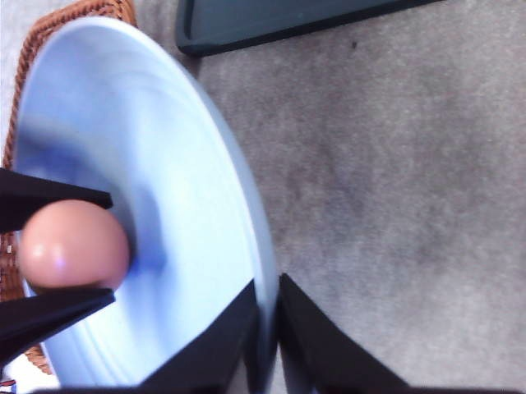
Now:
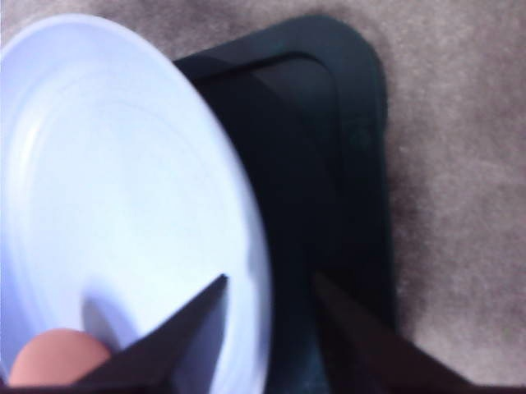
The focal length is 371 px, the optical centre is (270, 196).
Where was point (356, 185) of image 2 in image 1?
out of view
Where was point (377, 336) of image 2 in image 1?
on the gripper
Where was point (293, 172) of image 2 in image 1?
out of view
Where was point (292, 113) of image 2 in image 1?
out of view
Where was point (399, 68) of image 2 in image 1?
out of view
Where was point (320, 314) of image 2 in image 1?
on the gripper
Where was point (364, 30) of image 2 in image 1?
out of view
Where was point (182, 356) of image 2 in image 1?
on the gripper
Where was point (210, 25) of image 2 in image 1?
out of view
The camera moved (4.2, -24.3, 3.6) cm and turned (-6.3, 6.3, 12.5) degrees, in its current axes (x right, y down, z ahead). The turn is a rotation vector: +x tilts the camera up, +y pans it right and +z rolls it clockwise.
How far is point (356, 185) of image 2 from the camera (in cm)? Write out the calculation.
Match in image 1: out of view, so can't triangulate
Depth by eye ≈ 11.0 cm
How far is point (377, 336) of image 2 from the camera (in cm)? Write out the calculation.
Match in image 1: it moves with the camera, so can't triangulate
Depth by eye ≈ 8.3 cm
